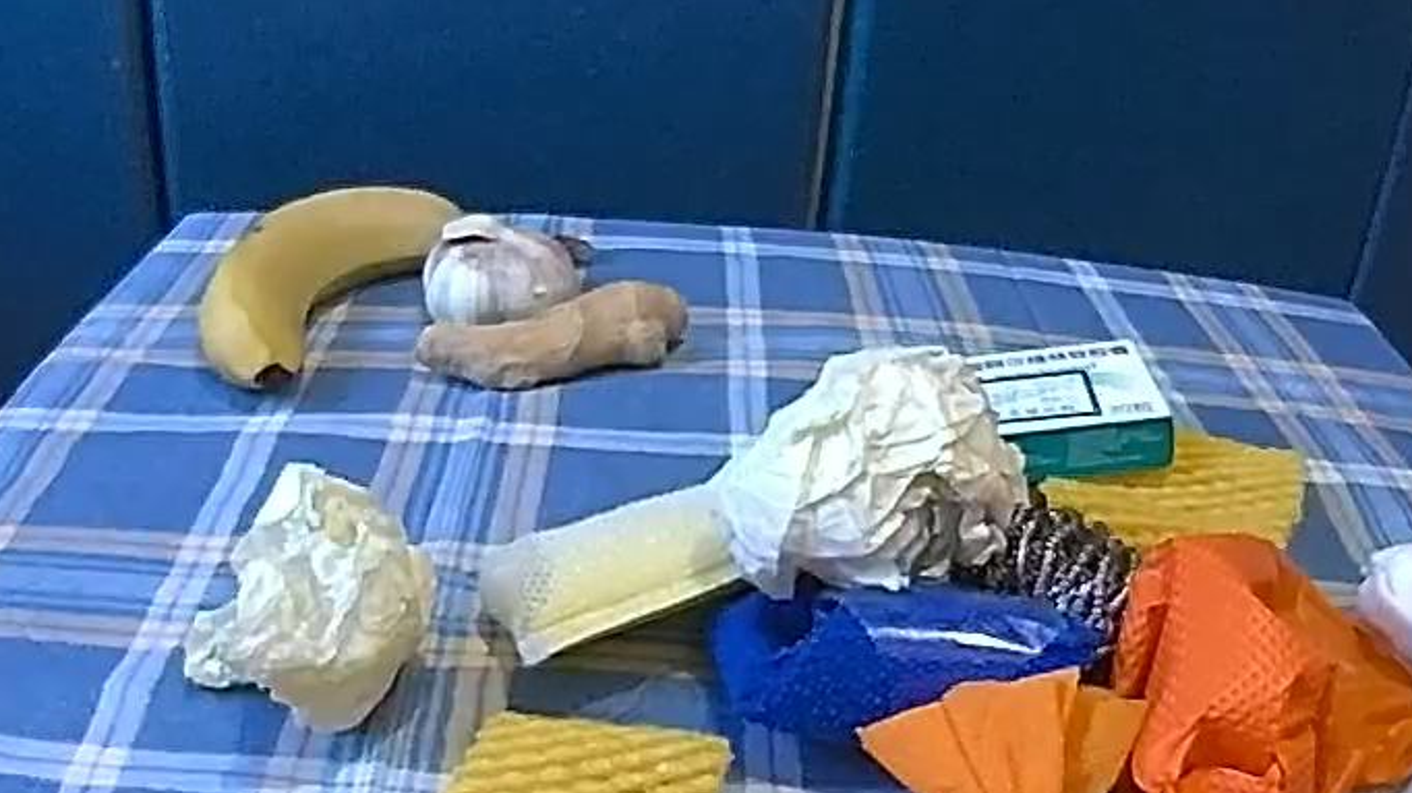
For the banana to be centred across the width of the image, it must move to the right.
The depth of the white tissue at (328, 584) relative to the banana, from the camera's perspective: closer.
For the banana versus the white tissue in the camera frame, the vertical direction is up.
The direction the white tissue must move sideways to be horizontally centred in the image is right.
